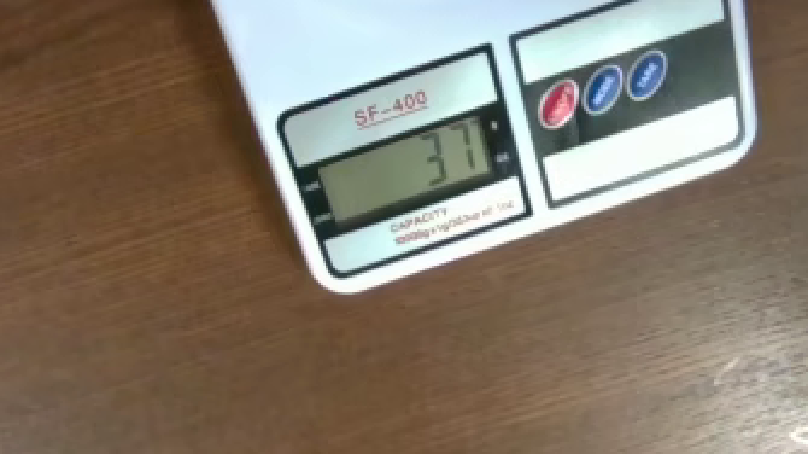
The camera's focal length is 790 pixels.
What size is the display @ [430, 163] along its longest edge (centimetres)? Roughly is fine.
5 centimetres

What's the depth of the white scale @ [488, 47] in this frame (centimetres)? Roughly is fine.
23 centimetres

How far away from the viewer does the display @ [430, 163] sit (centimetres)? Roughly is fine.
24 centimetres

I'm wondering whether the display @ [430, 163] is less wide than 4 centimetres. (yes/no)
yes

Measure the white scale @ [488, 47] to the display @ [430, 163], straight line. Measure in centimetres. Roughly is fine.
4 centimetres

